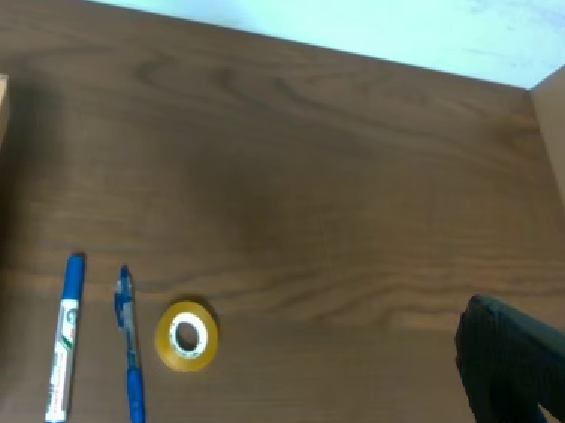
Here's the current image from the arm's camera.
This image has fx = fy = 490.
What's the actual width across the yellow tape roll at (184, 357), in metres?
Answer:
I'd estimate 0.054 m.
